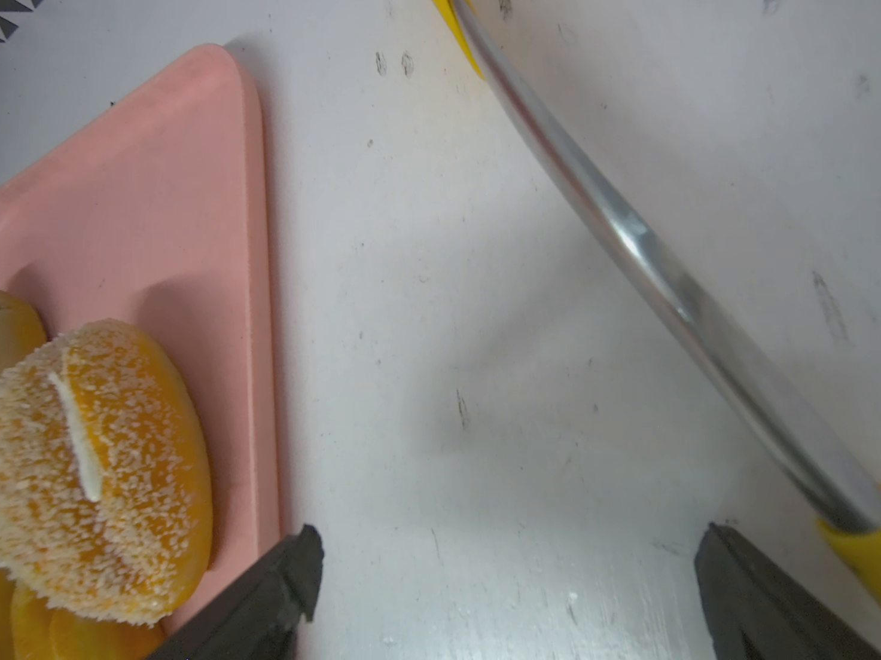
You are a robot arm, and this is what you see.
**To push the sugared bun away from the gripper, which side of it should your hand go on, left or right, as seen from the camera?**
Right

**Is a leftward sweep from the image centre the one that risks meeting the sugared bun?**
Yes

